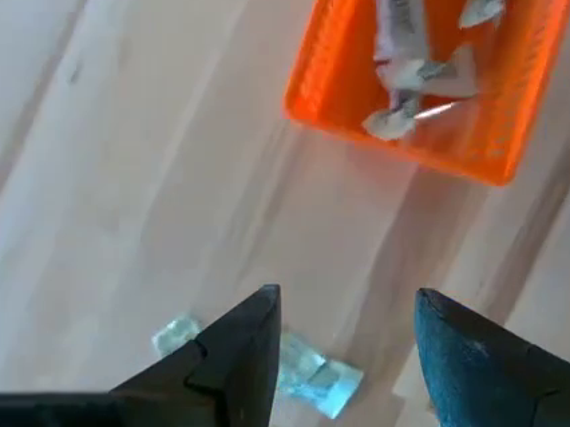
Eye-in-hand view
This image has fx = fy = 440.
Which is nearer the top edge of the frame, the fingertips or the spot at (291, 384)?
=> The fingertips are closer to the top edge than the spot at (291, 384).
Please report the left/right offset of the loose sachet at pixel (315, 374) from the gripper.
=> The lateral move that lines the hand up with the loose sachet at pixel (315, 374) is 10 mm to the left.
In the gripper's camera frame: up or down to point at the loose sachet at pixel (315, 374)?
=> To face the loose sachet at pixel (315, 374) head-on, the arm should shift in its camera frame down.
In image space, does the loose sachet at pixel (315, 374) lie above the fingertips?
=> No.
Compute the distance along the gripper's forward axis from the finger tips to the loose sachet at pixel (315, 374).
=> The axial distance from the jaws to the loose sachet at pixel (315, 374) is 117 mm.
